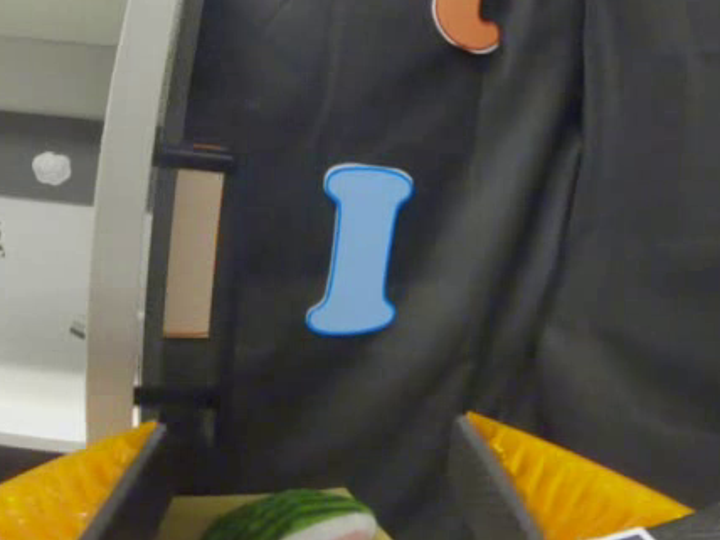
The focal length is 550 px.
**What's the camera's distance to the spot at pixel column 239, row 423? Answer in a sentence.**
The depth is 82.2 cm.

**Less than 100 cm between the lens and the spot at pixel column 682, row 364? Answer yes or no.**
Yes

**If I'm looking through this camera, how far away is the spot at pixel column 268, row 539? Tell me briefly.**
Roughly 52.0 cm from the viewpoint.

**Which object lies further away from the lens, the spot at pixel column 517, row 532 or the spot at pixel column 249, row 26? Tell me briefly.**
Looks like the spot at pixel column 249, row 26.

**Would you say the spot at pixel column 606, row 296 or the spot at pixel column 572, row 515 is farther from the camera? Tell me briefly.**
the spot at pixel column 606, row 296

